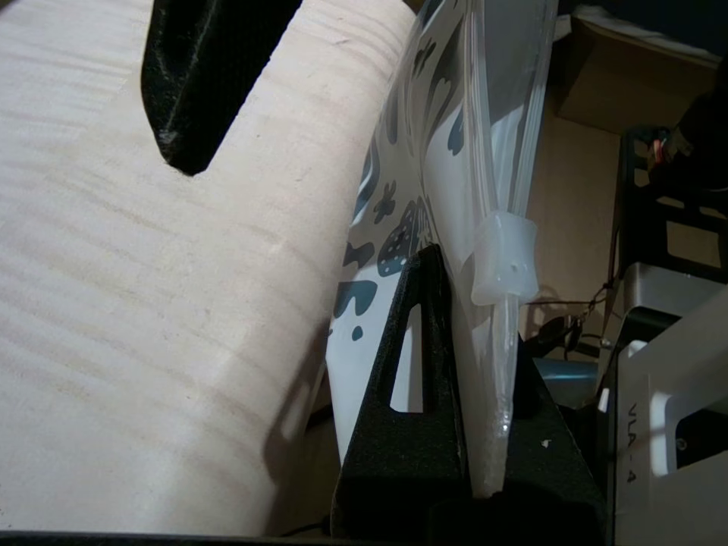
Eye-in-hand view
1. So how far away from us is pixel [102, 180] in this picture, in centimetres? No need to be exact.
Seen from the camera, pixel [102, 180] lies at a depth of 22 centimetres.
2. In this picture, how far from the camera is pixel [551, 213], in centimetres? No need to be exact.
From where the picture was taken, pixel [551, 213] is about 124 centimetres away.
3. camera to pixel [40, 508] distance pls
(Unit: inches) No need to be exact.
The range from the camera to pixel [40, 508] is 6 inches.
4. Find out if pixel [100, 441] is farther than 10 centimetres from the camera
Yes.
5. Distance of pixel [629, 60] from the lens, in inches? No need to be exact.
The distance between the lens and pixel [629, 60] is 47 inches.
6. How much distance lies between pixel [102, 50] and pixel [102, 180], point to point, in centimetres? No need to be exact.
In the real scene, pixel [102, 50] and pixel [102, 180] are separated by 9 centimetres, point to point.
